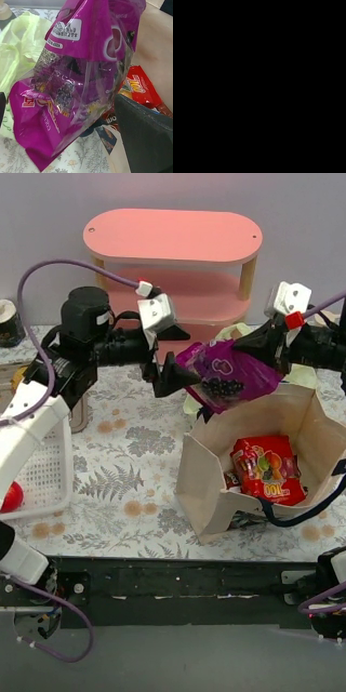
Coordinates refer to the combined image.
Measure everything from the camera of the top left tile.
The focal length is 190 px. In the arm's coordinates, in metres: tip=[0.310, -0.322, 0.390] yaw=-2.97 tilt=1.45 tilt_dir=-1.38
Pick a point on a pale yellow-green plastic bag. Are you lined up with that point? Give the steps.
Pale yellow-green plastic bag: at (2, 58)
Going straight down, the gripper lands at: (79, 162)
Offset right in the picture ≈ -0.156 m
Offset up in the picture ≈ 0.193 m
Picture right, in the arm's axes = (cos(yaw), sin(yaw)) = (cos(-2.97), sin(-2.97)) = (-0.985, -0.171)
Picture up, in the arm's axes = (-sin(yaw), cos(yaw)) = (0.171, -0.985)
Move = offset right · picture right + offset up · picture up = -0.156 · (-0.985, -0.171) + 0.193 · (0.171, -0.985) = (0.187, -0.163) m
Goal = tip + move = (0.310, -0.322) + (0.187, -0.163) = (0.497, -0.485) m
Length of the move = √(0.187² + (-0.163)²) = 0.248 m
Lined up (within 0.02 m)? 0.248 ≥ 0.02, so no
